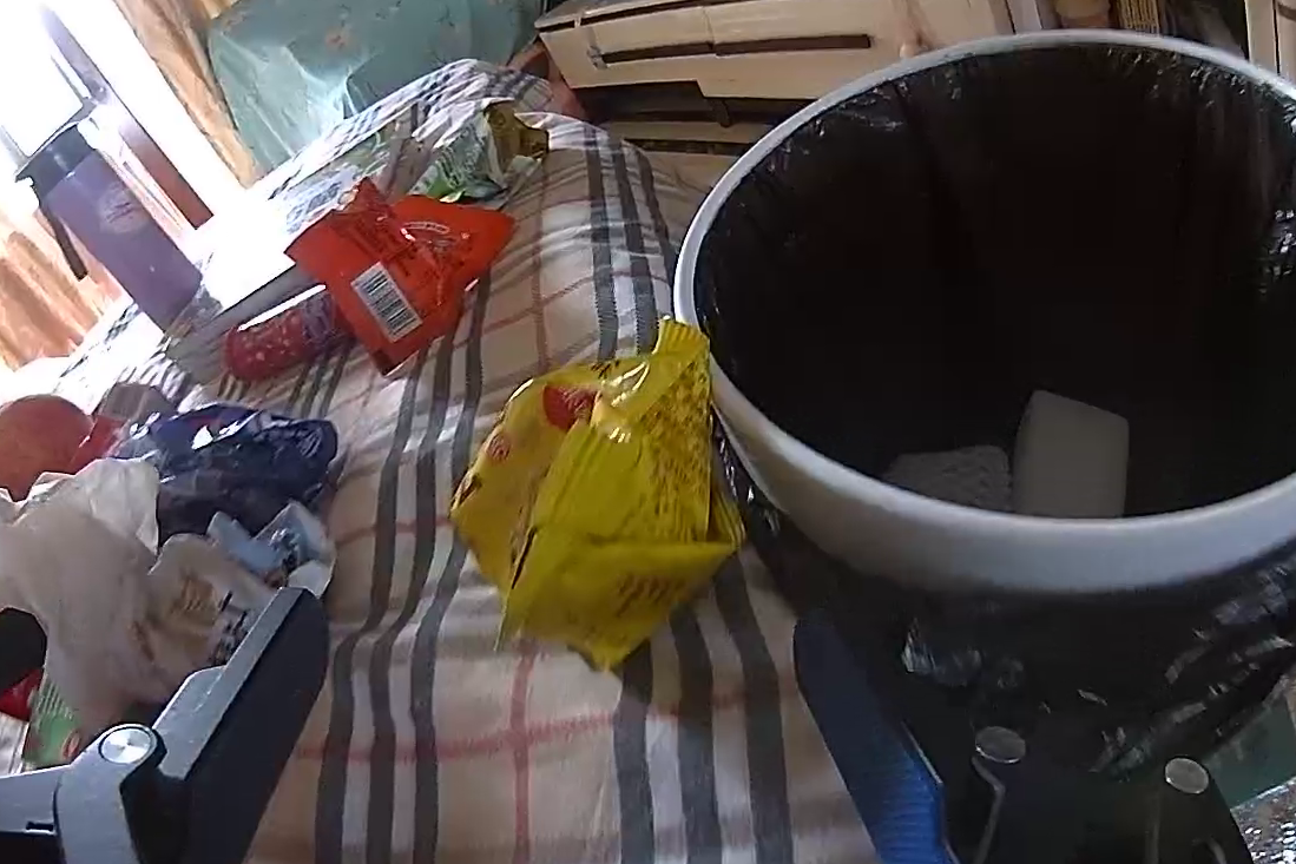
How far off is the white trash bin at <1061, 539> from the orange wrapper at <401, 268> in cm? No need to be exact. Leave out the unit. 24
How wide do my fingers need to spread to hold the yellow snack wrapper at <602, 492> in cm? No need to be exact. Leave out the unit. 5
